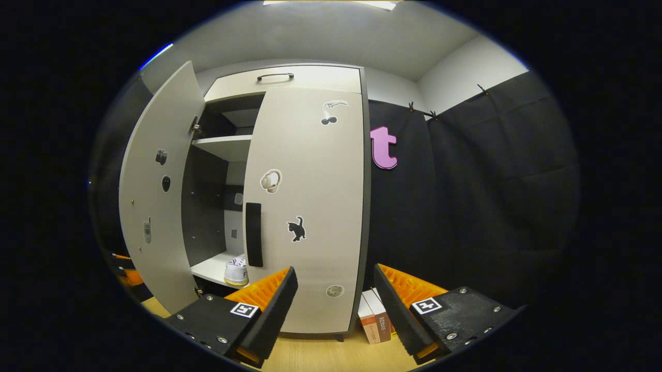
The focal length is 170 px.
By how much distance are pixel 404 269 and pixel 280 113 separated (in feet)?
3.42

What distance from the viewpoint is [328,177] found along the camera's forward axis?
350mm

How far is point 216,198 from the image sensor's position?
1.787 feet

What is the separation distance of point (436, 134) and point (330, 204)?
3.523ft

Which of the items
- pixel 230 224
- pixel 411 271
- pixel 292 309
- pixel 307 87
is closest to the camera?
pixel 292 309

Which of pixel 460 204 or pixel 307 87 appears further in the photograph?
pixel 460 204

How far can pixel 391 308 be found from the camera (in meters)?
0.08

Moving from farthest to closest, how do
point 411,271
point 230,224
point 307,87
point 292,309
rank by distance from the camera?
point 411,271 > point 230,224 > point 307,87 > point 292,309

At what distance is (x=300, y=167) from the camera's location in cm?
34.3

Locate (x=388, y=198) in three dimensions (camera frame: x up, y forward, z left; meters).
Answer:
(-0.051, 0.849, -0.305)

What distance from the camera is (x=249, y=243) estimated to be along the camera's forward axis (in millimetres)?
274

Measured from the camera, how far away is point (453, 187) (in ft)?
2.58

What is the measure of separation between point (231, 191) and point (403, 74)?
8.291ft

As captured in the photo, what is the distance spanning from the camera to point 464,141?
28.16 inches

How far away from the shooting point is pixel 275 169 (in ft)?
1.10

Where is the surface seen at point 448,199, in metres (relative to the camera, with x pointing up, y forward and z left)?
(-0.064, 0.806, -0.707)

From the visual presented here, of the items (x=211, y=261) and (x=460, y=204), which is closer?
(x=211, y=261)

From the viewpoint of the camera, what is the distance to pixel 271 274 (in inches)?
12.16

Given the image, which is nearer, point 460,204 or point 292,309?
point 292,309

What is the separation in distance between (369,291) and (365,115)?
2.062 feet

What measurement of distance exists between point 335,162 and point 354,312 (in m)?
0.46

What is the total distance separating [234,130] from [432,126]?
4.192ft

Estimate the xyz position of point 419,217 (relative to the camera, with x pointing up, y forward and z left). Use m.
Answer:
(-0.180, 0.840, -0.506)
